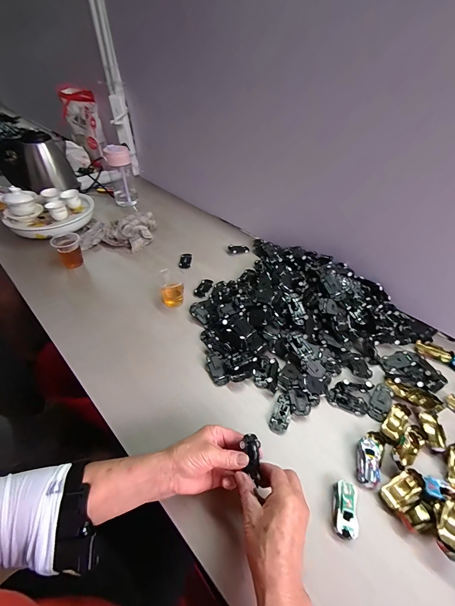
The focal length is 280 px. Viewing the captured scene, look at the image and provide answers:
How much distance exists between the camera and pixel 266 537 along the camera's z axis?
28.6 cm

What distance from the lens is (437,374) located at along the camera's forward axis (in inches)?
20.33

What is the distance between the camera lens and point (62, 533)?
0.32 m

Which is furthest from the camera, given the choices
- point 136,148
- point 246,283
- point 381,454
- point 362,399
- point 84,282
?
point 136,148

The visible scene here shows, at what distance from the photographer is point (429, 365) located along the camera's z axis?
52.8cm

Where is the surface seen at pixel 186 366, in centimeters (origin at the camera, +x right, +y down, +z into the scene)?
(-7.9, 12.2, 53.6)

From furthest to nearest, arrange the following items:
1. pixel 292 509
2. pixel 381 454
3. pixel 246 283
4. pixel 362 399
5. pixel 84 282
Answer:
pixel 84 282
pixel 246 283
pixel 362 399
pixel 381 454
pixel 292 509

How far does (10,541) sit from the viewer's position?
1.012 ft

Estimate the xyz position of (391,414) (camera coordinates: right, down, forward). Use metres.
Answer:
(0.273, 0.185, 0.468)

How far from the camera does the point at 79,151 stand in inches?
44.88

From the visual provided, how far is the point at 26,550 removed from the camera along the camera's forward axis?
30.7 cm

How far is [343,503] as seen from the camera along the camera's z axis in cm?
37.2

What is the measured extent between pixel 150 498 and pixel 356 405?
34.8 centimetres

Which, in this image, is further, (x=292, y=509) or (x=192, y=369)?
(x=192, y=369)

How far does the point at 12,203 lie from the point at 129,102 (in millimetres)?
518

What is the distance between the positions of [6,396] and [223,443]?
0.94 meters

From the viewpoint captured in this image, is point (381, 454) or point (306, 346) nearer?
point (381, 454)

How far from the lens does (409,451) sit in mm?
426

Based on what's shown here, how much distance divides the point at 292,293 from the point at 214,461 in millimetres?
345

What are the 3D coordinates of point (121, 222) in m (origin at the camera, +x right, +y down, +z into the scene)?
(-0.310, -0.236, 0.819)

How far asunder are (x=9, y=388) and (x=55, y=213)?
0.63m

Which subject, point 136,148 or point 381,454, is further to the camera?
point 136,148

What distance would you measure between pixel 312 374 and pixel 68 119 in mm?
1399
